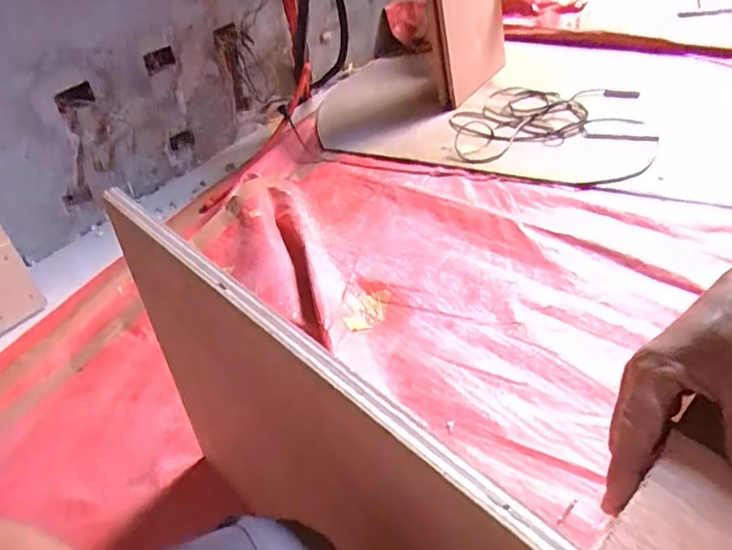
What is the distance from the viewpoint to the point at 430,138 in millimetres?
1616

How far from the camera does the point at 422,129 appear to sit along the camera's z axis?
65.28 inches

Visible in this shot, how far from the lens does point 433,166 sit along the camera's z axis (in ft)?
4.982

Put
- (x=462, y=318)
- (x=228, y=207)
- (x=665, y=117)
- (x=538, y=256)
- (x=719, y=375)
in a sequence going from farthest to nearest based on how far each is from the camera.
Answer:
(x=665, y=117), (x=228, y=207), (x=538, y=256), (x=462, y=318), (x=719, y=375)

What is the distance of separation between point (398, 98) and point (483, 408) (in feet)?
3.985

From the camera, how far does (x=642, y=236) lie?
1.225 metres

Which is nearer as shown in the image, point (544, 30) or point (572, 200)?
point (572, 200)

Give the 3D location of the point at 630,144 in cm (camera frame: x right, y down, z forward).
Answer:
(72.2, -35.8, 148.9)

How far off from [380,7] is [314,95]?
0.456 metres

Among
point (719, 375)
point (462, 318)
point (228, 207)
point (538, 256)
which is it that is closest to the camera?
point (719, 375)

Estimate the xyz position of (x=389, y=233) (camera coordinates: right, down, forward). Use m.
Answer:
(0.056, -0.099, 1.295)

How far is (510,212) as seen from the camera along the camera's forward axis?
1321mm

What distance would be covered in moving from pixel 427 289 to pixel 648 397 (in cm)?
78.5

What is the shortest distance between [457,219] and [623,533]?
107.6cm

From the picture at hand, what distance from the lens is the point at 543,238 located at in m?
1.215

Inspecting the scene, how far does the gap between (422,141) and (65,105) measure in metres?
0.933

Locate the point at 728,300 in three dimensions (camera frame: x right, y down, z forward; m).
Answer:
(0.224, 0.016, 0.337)

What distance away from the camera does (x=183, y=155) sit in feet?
5.013

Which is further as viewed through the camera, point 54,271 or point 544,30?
point 544,30

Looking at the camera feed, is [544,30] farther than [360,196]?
Yes

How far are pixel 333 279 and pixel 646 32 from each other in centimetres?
202.0

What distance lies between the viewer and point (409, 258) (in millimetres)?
1203

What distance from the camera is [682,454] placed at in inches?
12.32
